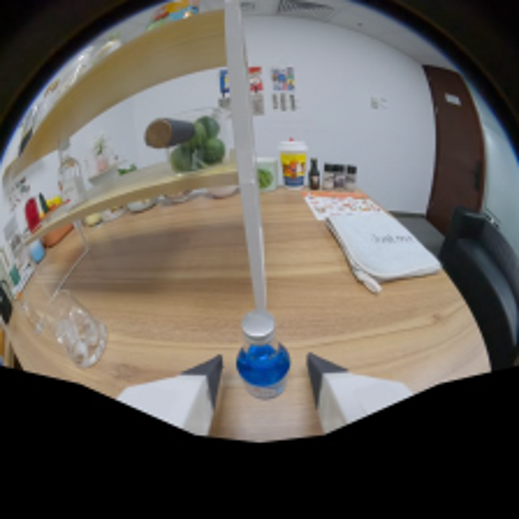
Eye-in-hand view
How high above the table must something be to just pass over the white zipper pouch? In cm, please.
2.1 cm
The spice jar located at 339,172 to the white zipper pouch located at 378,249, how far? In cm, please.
36.6 cm
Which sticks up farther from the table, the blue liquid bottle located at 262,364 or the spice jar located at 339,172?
the blue liquid bottle
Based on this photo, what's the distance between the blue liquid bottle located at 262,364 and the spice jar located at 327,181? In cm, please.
58.0 cm
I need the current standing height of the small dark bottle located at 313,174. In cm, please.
8.9 cm
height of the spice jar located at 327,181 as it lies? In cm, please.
7.5 cm
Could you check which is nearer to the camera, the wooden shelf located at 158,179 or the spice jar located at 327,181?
the wooden shelf
